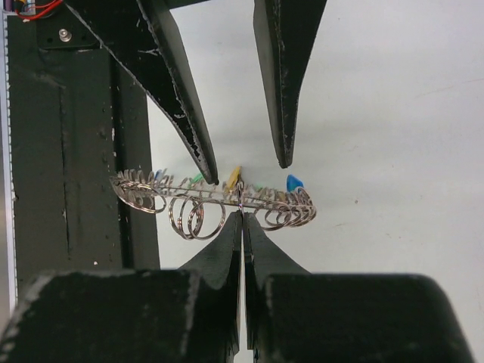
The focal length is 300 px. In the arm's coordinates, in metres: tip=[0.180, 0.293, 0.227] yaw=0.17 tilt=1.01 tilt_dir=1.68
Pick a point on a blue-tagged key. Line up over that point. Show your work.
Blue-tagged key: at (293, 181)
Going straight down, the gripper lands at: (230, 218)
Error right in the image: about 0.077 m
Error up in the image: about 0.045 m
Image right, in the arm's axes = (cos(yaw), sin(yaw)) = (cos(0.17), sin(0.17)) = (0.986, 0.169)
Image up, in the arm's axes = (-sin(yaw), cos(yaw)) = (-0.169, 0.986)
Move = error right * image right + error up * image up = 0.077 * (0.986, 0.169) + 0.045 * (-0.169, 0.986) = (0.068, 0.057) m
Goal = tip + move = (0.180, 0.293) + (0.068, 0.057) = (0.248, 0.350) m
Distance to move = sqrt(0.068^2 + 0.057^2) = 0.089 m
Lined up to begin with (within 0.02 m)? 0.089 >= 0.02, so no
